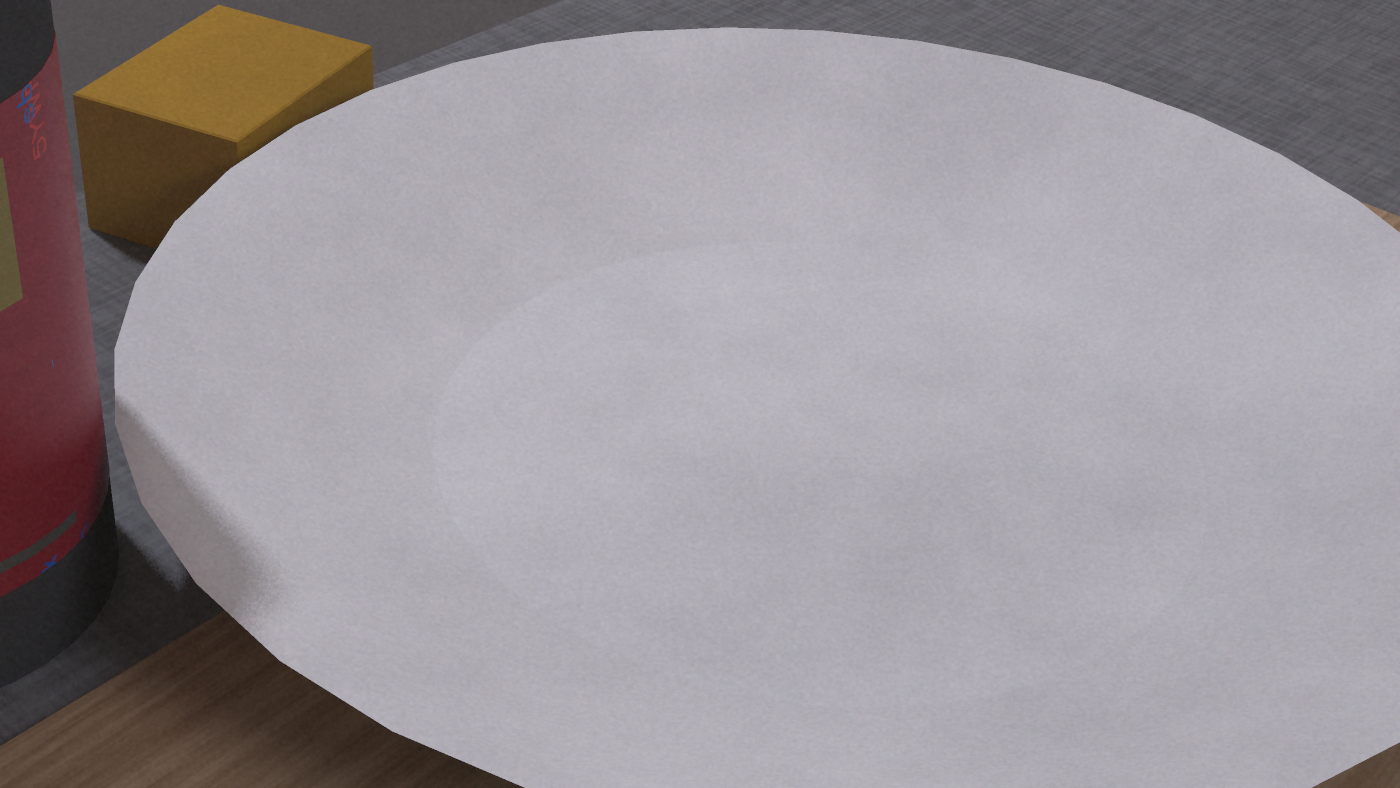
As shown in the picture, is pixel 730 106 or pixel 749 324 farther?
pixel 730 106

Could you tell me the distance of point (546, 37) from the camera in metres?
0.455

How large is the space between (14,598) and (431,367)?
84 millimetres

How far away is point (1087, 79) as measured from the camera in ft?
1.300

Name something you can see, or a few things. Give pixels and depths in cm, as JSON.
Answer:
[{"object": "block", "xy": [202, 112], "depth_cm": 36.1}]

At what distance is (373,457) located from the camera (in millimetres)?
315

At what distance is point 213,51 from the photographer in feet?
1.247

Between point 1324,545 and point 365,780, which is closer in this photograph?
point 365,780

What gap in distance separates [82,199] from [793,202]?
130mm

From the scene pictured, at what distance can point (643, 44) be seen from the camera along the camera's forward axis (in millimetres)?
398

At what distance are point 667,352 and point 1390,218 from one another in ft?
0.506

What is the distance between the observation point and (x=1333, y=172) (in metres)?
0.426

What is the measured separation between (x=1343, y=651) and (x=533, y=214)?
16.2cm

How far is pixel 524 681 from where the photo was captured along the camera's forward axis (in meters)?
0.273

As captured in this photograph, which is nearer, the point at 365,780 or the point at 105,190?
the point at 365,780

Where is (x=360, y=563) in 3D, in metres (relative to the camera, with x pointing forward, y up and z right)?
(0.288, -0.023, -0.046)

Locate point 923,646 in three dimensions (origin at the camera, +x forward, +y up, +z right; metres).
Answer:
(0.293, -0.035, 0.031)

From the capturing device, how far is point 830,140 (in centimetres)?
39.4
